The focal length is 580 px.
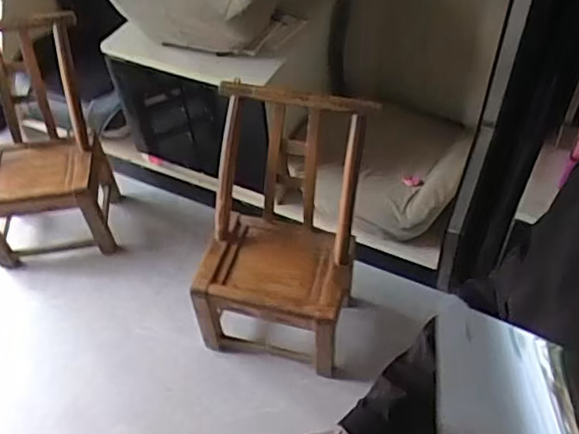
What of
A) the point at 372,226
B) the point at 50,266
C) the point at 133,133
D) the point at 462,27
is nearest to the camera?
the point at 462,27

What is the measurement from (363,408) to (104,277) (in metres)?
1.616

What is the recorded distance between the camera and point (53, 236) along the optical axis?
80.51 inches

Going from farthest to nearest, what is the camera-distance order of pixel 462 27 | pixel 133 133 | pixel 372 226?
1. pixel 133 133
2. pixel 372 226
3. pixel 462 27

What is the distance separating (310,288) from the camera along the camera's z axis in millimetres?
1515

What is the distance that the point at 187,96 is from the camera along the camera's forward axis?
204.6 cm

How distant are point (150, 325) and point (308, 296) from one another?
624 mm

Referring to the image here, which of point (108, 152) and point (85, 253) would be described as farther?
point (108, 152)

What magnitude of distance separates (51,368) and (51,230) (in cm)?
50.6

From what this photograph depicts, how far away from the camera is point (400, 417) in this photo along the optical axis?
45.8 centimetres

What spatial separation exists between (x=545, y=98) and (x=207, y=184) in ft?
3.726

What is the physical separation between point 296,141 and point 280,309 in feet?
1.405

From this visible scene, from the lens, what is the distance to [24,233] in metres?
2.018

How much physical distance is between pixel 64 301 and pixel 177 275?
0.378 metres

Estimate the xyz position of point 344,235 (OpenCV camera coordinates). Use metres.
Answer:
(0.137, 0.046, 1.453)

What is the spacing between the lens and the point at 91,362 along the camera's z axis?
1783 millimetres

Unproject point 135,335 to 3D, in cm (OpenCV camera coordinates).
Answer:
(-48.7, 37.5, 184.0)

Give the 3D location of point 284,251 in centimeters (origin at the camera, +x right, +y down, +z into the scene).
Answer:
(-1.3, 9.4, 155.8)

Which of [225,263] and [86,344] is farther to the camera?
[86,344]

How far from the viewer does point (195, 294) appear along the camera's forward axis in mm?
1524

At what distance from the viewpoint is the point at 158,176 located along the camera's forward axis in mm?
2194

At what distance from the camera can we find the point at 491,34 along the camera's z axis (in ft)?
4.883
